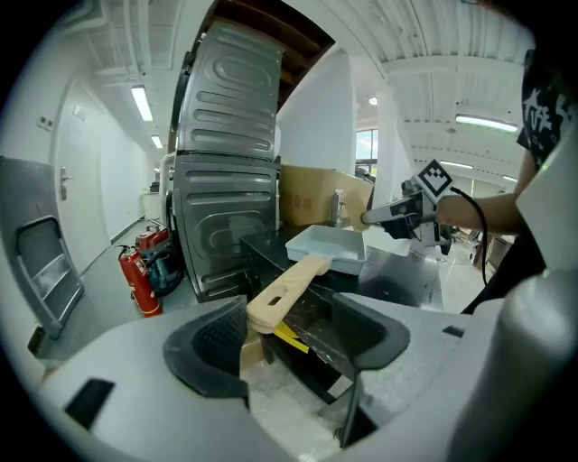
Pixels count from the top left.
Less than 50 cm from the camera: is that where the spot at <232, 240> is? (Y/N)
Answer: N.
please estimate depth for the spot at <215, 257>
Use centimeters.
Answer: 62.7 cm.
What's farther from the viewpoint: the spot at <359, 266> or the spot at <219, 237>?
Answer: The spot at <219, 237>.
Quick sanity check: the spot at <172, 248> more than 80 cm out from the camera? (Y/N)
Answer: N.
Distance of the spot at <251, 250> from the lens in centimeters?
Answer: 36.0 cm.
